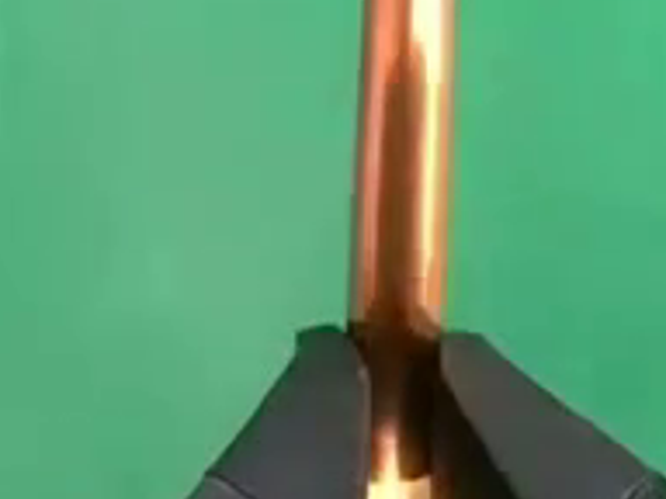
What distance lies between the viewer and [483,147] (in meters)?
0.197

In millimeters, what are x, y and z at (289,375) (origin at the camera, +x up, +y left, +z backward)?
(-10, 4, -94)

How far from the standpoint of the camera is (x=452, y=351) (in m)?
0.100

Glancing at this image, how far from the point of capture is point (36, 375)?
19.8 centimetres

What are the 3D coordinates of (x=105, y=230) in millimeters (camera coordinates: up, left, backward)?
(4, 40, -199)

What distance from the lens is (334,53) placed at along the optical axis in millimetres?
199

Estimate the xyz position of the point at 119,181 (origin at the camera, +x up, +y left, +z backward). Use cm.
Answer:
(1.2, 3.8, -20.0)

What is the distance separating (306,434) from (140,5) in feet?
0.450

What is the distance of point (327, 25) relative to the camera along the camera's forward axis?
200 millimetres

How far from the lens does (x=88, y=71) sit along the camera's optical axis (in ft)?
0.661

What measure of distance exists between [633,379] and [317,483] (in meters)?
0.129

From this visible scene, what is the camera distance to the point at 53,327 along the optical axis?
0.198 meters

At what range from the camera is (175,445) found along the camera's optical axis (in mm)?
196

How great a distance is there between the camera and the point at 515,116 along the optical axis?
19.7cm

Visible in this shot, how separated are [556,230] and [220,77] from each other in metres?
0.065
